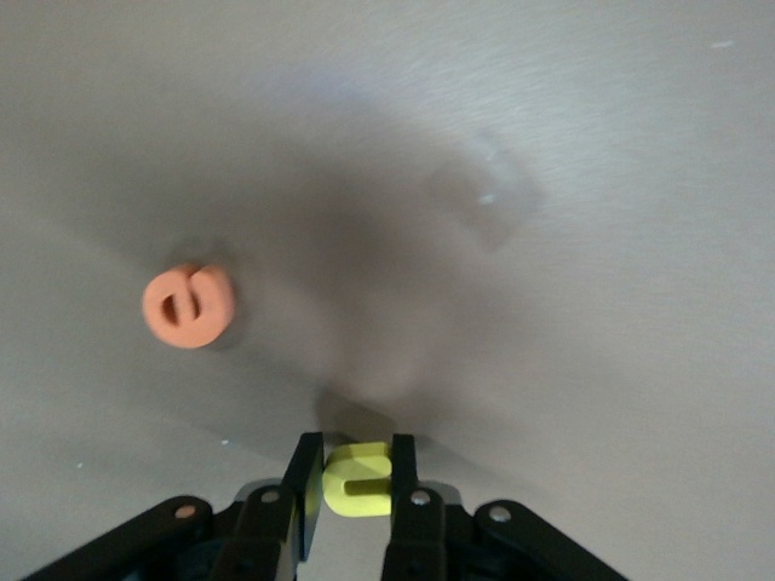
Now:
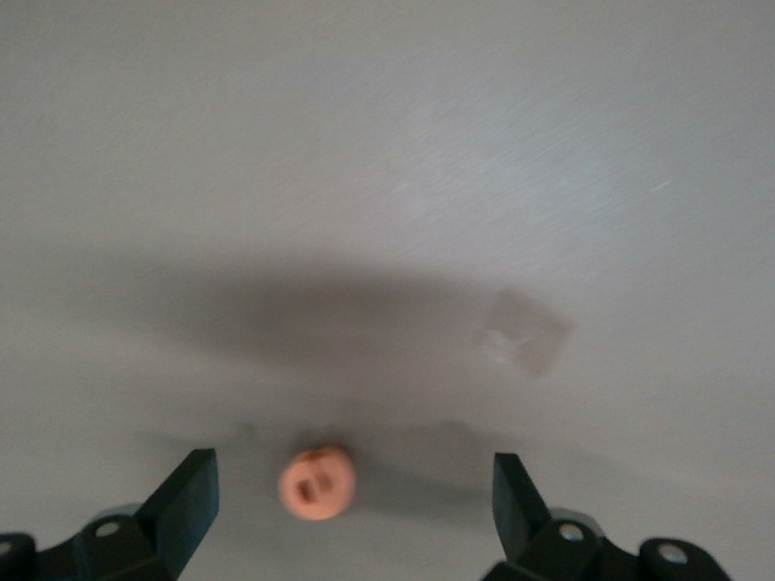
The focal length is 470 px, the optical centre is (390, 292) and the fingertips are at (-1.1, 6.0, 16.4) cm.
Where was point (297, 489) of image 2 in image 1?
[163, 305]
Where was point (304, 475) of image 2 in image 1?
[173, 291]
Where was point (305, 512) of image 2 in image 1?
[169, 336]
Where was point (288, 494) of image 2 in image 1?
[153, 309]
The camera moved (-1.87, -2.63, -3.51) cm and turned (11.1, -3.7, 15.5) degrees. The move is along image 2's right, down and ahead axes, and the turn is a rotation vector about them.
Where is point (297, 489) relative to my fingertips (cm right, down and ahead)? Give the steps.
Match in image 1: (163, 305)
Lens distortion: small
Corrected for the turn = (163, 305) rotated by (-11.1, 3.7, -15.5) degrees = (216, 452)
Shift in x = 216 − 297 = -81 px
Pixels from centre = 216 − 390 = -174 px
Depth = (focal length × move right − pixels from centre × move ahead) / shift = (470 × (-1.87) − (-174) × (-3.51)) / (-81) = (-878.9 − 610.74) / (-81) = -1489.64 / (-81) = 18.4 cm
Right of the camera = (x − centre x) × depth / focal length = (297 − 390) × 18.4 / 470 = -3.6 cm
Down from the camera = (y − centre y) × depth / focal length = (489 − 292) × 18.4 / 470 = 7.7 cm
From the fingertips = (right, down, depth) − fingertips = (-3.6, 7.7, 18.4) − (-1.1, 6.0, 16.4) = (-2.5, 1.7, 2.0) cm
Is that point where the fingertips would close? no
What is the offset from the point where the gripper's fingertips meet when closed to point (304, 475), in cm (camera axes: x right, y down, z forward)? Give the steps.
Match in image 1: (173, 291)
Lens distortion: small
Corrected for the turn = (173, 291) rotated by (-11.1, 3.7, -15.5) degrees = (223, 436)
Shift in x = 223 − 304 = -81 px
Pixels from centre = 223 − 390 = -167 px
Depth = (focal length × move right − pixels from centre × move ahead) / shift = (470 × (-1.87) − (-167) × (-3.51)) / (-81) = (-878.9 − 586.17) / (-81) = -1465.07 / (-81) = 18.1 cm
Right of the camera = (x − centre x) × depth / focal length = (304 − 390) × 18.1 / 470 = -3.3 cm
Down from the camera = (y − centre y) × depth / focal length = (475 − 292) × 18.1 / 470 = 7.0 cm
From the fingertips = (right, down, depth) − fingertips = (-3.3, 7.0, 18.1) − (-1.1, 6.0, 16.4) = (-2.2, 1.0, 1.7) cm
Is that point where the fingertips would close? no
